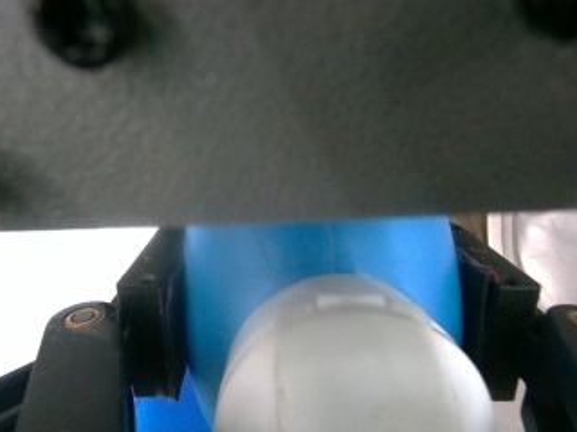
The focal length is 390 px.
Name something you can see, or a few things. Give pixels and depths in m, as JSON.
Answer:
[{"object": "blue shoulder", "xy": [321, 258], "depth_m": 0.068}, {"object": "white cap", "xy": [352, 359], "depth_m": 0.056}]

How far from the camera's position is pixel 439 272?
0.248 feet

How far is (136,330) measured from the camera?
0.070m

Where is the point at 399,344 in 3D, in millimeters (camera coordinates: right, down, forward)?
(16, 19, 58)

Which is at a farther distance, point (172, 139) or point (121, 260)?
point (121, 260)

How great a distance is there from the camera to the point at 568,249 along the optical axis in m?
0.387

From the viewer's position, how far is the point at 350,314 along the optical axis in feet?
0.202

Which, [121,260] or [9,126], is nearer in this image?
[9,126]

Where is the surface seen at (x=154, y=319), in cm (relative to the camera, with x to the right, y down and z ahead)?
(-2.4, 1.9, 7.0)

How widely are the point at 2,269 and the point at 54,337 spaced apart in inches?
13.95

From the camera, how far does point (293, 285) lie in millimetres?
68

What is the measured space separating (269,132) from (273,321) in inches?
1.34

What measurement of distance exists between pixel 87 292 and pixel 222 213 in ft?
1.170

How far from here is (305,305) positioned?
0.209 ft

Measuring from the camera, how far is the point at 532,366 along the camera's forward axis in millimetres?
72

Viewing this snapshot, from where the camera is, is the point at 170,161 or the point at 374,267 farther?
the point at 374,267

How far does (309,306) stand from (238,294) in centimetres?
1.4

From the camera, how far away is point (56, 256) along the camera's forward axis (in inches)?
13.42
